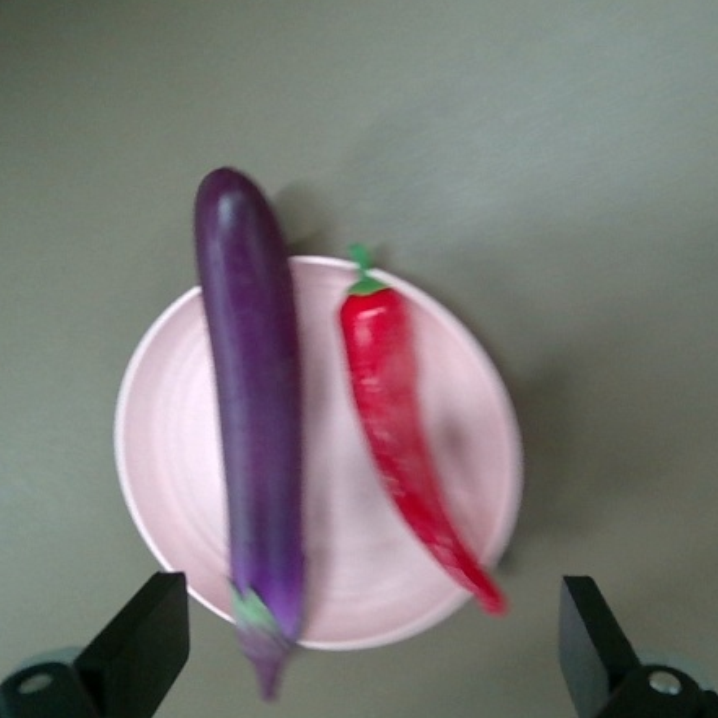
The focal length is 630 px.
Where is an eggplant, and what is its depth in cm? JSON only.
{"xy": [240, 245], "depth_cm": 25.7}
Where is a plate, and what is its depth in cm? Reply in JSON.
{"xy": [376, 590], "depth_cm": 33.1}
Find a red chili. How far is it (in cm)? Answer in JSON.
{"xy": [373, 316], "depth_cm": 27.7}
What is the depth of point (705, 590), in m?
0.313
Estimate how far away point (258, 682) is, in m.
0.360
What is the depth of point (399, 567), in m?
0.328
